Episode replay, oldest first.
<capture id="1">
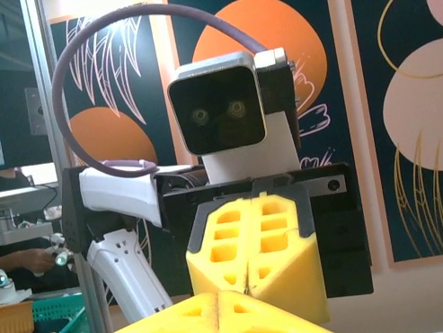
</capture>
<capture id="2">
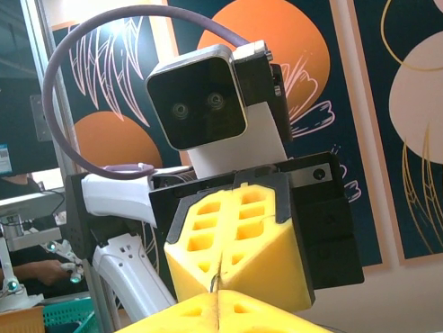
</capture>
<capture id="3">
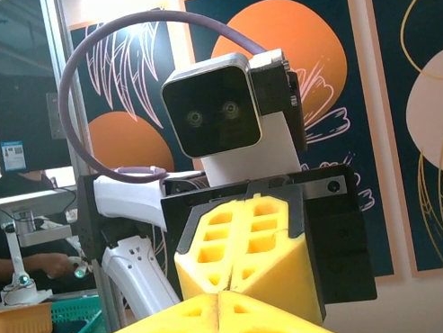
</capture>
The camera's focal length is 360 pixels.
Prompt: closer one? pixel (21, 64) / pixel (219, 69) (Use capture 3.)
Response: pixel (219, 69)

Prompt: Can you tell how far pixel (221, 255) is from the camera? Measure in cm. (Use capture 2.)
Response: about 12 cm

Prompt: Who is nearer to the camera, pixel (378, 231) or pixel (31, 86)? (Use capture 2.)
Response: pixel (378, 231)

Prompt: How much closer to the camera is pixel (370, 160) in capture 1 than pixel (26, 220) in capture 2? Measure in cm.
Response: 11 cm

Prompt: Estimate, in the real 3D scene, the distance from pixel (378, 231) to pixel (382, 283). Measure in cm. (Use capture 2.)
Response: about 10 cm

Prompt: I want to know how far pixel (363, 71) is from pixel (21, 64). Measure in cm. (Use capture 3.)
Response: about 437 cm

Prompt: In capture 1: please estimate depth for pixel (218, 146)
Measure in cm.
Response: about 19 cm

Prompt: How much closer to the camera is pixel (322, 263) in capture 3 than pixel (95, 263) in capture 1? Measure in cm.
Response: 29 cm

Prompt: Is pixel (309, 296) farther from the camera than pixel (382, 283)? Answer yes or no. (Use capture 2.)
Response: no

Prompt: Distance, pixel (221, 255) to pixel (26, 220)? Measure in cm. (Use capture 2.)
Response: about 84 cm

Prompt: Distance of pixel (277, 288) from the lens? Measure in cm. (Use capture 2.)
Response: about 12 cm

